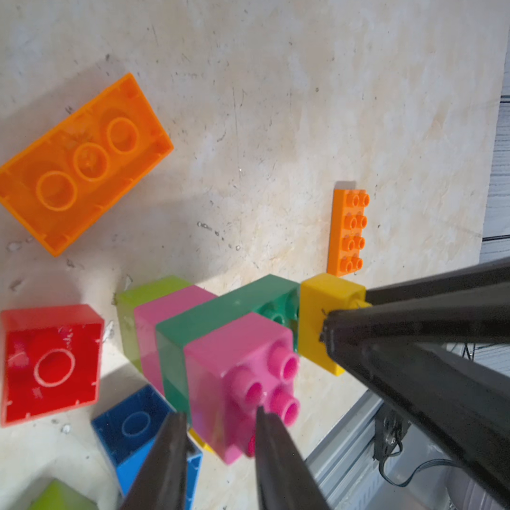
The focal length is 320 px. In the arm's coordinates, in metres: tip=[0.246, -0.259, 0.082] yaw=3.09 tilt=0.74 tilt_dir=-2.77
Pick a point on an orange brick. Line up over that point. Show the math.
Orange brick: pixel (64, 181)
Spot straight below the gripper: (213, 423)
Gap right in the picture ≈ -0.020 m
Gap up in the picture ≈ 0.067 m
Picture right, in the arm's axes = (cos(yaw), sin(yaw)) = (cos(3.09), sin(3.09)) = (-0.999, 0.052)
Picture up, in the arm's axes = (-sin(yaw), cos(yaw)) = (-0.052, -0.999)
Move = gap right × picture right + gap up × picture up = -0.020 × (-0.999, 0.052) + 0.067 × (-0.052, -0.999) = (0.016, -0.068) m
Target = tip + move = (0.246, -0.259) + (0.016, -0.068) = (0.262, -0.327) m
Distance to move = √(0.016² + (-0.068)²) = 0.070 m
Lined up before the move (within 0.02 m)? 0.070 ≥ 0.02, so no
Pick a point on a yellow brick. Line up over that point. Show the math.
Yellow brick: pixel (330, 293)
Spot straight below the gripper: (213, 423)
Gap right in the picture ≈ 0.049 m
Gap up in the picture ≈ 0.029 m
Picture right, in the arm's axes = (cos(yaw), sin(yaw)) = (cos(3.09), sin(3.09)) = (-0.999, 0.052)
Picture up, in the arm's axes = (-sin(yaw), cos(yaw)) = (-0.052, -0.999)
Move = gap right × picture right + gap up × picture up = 0.049 × (-0.999, 0.052) + 0.029 × (-0.052, -0.999) = (-0.050, -0.026) m
Target = tip + move = (0.246, -0.259) + (-0.050, -0.026) = (0.196, -0.285) m
Distance to move = √((-0.050)² + (-0.026)²) = 0.056 m
Lined up before the move (within 0.02 m)? 0.056 ≥ 0.02, so no
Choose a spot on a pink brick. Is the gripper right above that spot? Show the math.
Pink brick: pixel (241, 360)
Spot straight below the gripper: (213, 423)
Gap right in the picture ≈ 0.005 m
Gap up in the picture ≈ 0.020 m
Picture right, in the arm's axes = (cos(yaw), sin(yaw)) = (cos(3.09), sin(3.09)) = (-0.999, 0.052)
Picture up, in the arm's axes = (-sin(yaw), cos(yaw)) = (-0.052, -0.999)
Move = gap right × picture right + gap up × picture up = 0.005 × (-0.999, 0.052) + 0.020 × (-0.052, -0.999) = (-0.006, -0.020) m
Target = tip + move = (0.246, -0.259) + (-0.006, -0.020) = (0.240, -0.279) m
Distance to move = √((-0.006)² + (-0.020)²) = 0.021 m
Lined up (within 0.02 m)? 0.021 ≥ 0.02, so no
